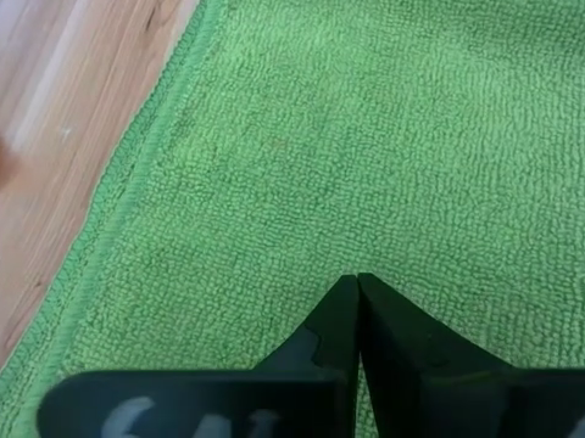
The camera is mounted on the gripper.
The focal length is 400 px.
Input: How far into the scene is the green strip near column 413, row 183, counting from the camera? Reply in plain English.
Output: Approximately 12.0 cm.
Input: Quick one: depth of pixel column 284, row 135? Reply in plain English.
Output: I'd say 13.1 cm.
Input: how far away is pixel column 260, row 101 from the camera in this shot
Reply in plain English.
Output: 13.7 cm from the camera.
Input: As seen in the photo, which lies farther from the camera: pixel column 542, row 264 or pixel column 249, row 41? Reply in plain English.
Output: Pixel column 249, row 41, it's more distant.
